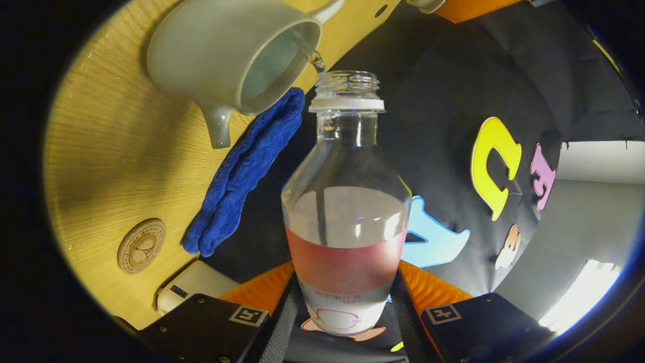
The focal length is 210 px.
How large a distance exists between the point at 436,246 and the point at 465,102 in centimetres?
49.5

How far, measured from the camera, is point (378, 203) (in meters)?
0.072

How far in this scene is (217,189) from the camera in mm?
288

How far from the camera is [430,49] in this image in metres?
0.410

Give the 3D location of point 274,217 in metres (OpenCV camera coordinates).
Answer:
(-0.110, 0.092, 0.446)

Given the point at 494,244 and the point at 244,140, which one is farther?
the point at 494,244

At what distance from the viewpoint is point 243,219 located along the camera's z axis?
1.459 ft

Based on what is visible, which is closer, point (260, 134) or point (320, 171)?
point (320, 171)

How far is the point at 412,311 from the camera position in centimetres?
6.7

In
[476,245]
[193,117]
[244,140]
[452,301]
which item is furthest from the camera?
[476,245]

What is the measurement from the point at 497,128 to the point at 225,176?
72.6cm

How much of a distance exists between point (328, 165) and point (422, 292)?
0.291 feet

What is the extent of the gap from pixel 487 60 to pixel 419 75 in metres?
0.296

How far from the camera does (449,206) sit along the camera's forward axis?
47.1 cm

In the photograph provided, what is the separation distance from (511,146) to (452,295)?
713 millimetres

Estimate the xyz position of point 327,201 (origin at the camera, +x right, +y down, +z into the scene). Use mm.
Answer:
(2, 8, 73)

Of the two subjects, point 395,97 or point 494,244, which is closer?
point 395,97

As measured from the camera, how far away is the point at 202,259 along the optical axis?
409 mm

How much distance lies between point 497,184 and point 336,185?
0.677 metres

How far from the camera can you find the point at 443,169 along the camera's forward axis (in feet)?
1.483

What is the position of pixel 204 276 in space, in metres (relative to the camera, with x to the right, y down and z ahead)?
(-0.247, 0.220, 0.318)

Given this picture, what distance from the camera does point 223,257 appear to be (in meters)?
0.449

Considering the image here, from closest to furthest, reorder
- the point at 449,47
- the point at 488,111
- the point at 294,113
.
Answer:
the point at 294,113 < the point at 449,47 < the point at 488,111
